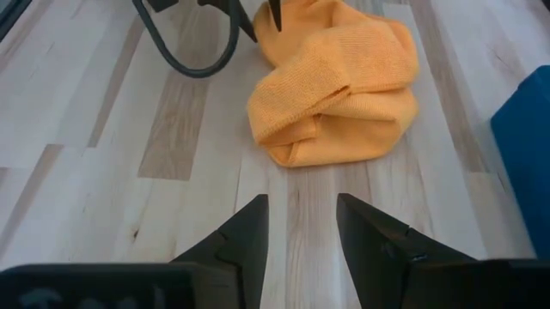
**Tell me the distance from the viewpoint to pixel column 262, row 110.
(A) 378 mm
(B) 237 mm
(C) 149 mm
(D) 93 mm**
B

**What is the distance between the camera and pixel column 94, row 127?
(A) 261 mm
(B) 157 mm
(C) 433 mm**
A

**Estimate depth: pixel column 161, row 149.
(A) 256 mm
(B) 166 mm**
A

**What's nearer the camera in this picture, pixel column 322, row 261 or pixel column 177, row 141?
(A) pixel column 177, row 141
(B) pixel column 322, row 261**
B

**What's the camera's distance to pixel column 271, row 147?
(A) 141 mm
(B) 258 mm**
B

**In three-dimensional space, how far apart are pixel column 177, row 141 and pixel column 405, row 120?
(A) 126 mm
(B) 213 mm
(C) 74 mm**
B

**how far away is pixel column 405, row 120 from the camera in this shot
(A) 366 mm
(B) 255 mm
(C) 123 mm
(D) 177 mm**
B

